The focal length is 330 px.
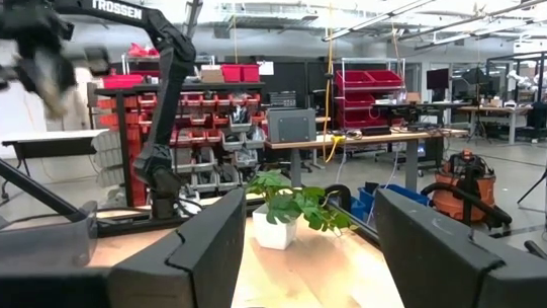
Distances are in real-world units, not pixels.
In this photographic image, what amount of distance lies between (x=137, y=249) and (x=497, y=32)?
615.6 centimetres

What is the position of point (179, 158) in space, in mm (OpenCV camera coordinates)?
(-657, 30, 2303)

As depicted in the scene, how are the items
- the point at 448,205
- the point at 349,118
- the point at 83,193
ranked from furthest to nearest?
the point at 349,118 > the point at 83,193 > the point at 448,205

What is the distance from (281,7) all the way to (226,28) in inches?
35.16

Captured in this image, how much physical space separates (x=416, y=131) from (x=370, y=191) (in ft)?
2.275

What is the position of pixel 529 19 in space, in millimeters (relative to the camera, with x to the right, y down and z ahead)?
(3913, -2049, 4835)

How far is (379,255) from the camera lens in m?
0.544

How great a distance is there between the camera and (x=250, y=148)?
233.3 centimetres

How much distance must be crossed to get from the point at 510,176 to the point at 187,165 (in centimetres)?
367.2

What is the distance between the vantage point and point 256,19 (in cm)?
486.5

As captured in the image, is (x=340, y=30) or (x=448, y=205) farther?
(x=340, y=30)

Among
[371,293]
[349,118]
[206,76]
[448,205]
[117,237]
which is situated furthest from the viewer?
[349,118]

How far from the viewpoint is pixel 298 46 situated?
5.076 metres

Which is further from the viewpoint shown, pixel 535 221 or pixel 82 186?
pixel 82 186

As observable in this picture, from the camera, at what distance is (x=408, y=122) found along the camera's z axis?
3383 millimetres

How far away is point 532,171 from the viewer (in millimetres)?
3940

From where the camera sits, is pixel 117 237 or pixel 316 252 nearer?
pixel 316 252

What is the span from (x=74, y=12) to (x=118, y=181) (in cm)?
224.8

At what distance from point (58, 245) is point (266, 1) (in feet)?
14.541

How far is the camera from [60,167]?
3.648 m

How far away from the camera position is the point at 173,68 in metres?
0.693

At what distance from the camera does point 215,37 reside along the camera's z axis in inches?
193.54

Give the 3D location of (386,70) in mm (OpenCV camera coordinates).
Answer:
(1709, -1261, 4872)
